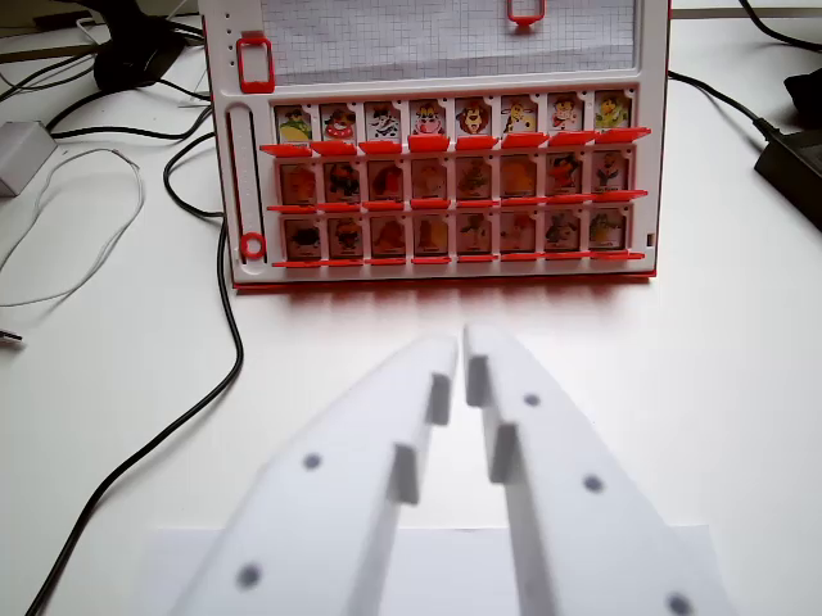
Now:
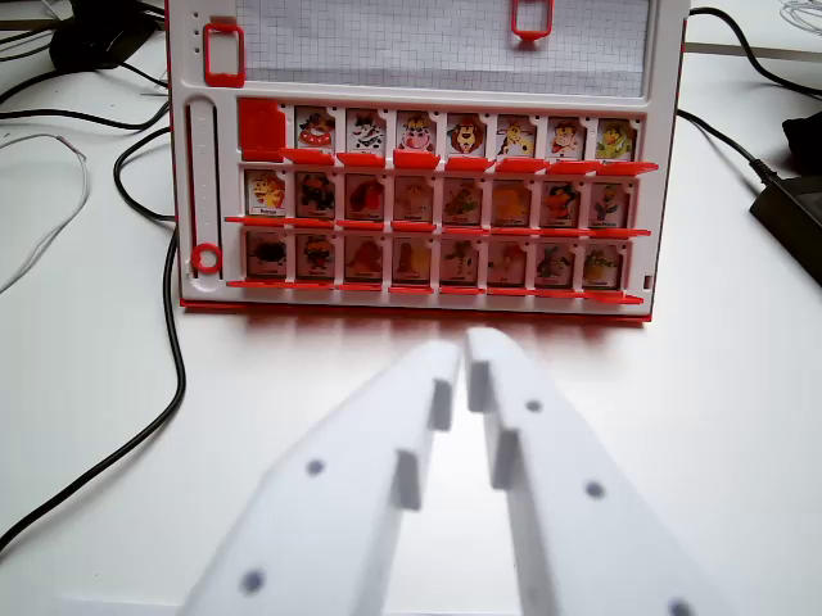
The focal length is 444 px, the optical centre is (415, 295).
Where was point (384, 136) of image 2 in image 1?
[399, 125]
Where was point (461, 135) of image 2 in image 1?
[469, 117]
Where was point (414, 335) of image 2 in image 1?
[436, 303]
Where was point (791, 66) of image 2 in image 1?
[798, 24]
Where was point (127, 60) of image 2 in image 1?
[164, 77]
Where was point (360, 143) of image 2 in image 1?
[378, 132]
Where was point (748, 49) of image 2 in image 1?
[750, 10]
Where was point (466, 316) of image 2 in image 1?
[483, 282]
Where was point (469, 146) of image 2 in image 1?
[476, 127]
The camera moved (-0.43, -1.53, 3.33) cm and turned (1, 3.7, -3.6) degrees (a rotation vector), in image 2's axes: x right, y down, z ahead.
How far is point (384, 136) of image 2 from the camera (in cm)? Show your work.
Same point in image 1: (399, 125)
Lens distortion: small
Without the rotation = (399, 125) rotated by (-1, -3.7, 3.6) degrees = (381, 132)
Parallax in y = 132 − 136 = -4 px, too small to triangulate
Depth ≈ 27.7 cm
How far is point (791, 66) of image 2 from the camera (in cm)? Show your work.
Same point in image 1: (798, 24)
Lens distortion: too large to triangulate
Depth ≈ 55.1 cm
